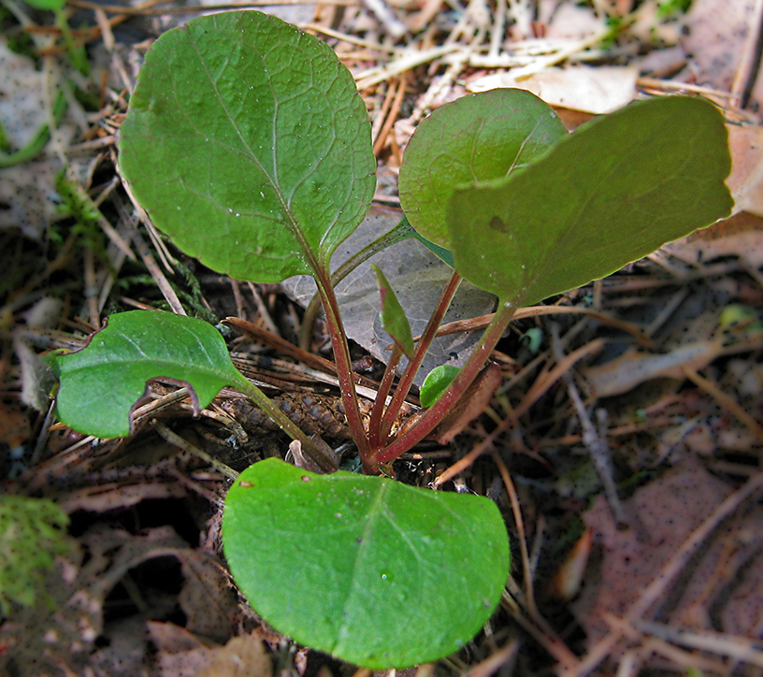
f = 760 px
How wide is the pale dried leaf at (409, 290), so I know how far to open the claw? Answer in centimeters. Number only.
2.5
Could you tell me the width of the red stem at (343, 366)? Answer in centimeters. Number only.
0.2
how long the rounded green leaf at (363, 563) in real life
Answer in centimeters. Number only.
2.9
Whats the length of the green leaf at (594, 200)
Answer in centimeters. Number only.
3.1
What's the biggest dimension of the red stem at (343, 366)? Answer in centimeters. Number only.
2.6
